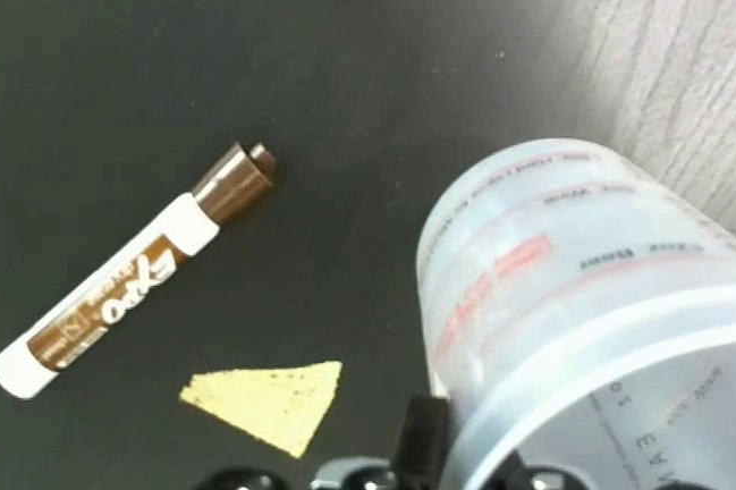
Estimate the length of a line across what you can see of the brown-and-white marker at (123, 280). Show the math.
Physical size ~ 12.3 cm
Opposite edges: (4, 387), (267, 153)
Size in pixels = sqrt((267 - 4)**2 + (387 - 153)**2) = 352 px
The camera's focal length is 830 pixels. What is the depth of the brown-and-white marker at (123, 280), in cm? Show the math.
Distance = focal length * physical size / size in pixels = 830 * 12.3 / 352 = 29.0 cm
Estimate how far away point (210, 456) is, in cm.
30.8
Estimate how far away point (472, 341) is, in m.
0.156
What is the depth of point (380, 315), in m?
0.287
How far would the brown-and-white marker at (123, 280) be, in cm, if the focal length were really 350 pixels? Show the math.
Distance = focal length * physical size / size in pixels = 350 * 12.3 / 352 = 12.2 cm
